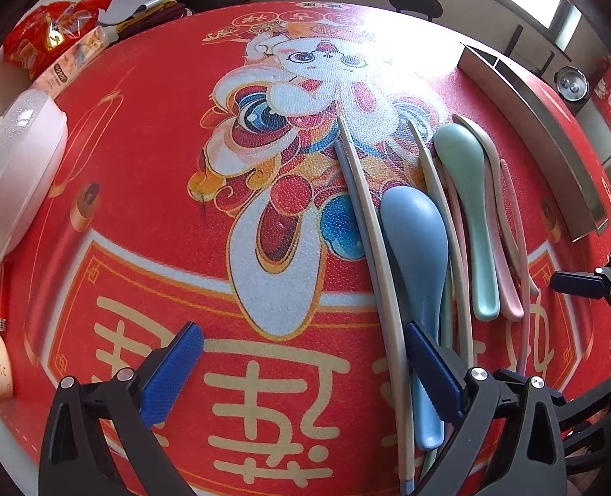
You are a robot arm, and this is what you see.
Is point (299, 230) out past 0.093 m from the camera? Return a boolean. True
Is point (262, 325) out past 0.06 m from the camera? Return a boolean. True
Is point (276, 60) out past 0.38 m from the camera? Return a boolean. False
Is point (199, 222) out past 0.077 m from the camera? Return a boolean. True
Is point (427, 420) out past 0.06 m from the camera? Return a boolean. True
